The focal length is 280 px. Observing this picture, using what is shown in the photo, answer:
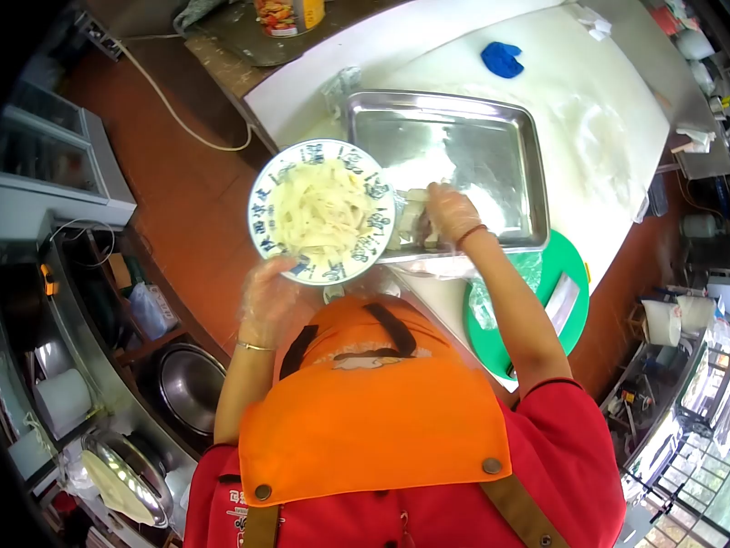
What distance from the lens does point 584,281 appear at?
0.61m

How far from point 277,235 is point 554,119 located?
2.822 ft

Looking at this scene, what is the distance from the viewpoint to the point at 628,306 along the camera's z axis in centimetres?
140.0

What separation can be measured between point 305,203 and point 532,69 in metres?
0.90

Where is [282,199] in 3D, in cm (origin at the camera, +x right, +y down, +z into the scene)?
(-12.0, -10.5, 38.1)

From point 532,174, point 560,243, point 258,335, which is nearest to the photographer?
point 258,335

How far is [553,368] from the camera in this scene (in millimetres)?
310

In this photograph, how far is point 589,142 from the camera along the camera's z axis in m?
0.63

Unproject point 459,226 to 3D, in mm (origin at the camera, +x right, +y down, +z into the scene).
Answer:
(151, -78, 429)

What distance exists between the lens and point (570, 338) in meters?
0.62

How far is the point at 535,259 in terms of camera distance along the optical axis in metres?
0.53

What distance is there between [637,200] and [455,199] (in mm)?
911

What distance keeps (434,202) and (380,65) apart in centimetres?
39.1

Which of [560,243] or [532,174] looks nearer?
[532,174]

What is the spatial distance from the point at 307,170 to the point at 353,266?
0.486 ft

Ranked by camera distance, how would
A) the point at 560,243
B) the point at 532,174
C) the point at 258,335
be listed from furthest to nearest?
the point at 560,243, the point at 532,174, the point at 258,335

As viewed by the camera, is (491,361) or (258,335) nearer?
(258,335)

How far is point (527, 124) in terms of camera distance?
0.51 meters

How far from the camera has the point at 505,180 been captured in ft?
1.80

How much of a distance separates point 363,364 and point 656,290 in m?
2.63

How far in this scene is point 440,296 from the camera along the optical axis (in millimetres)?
648

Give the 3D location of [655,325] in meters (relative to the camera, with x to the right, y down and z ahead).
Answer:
(2.222, 0.405, 1.245)
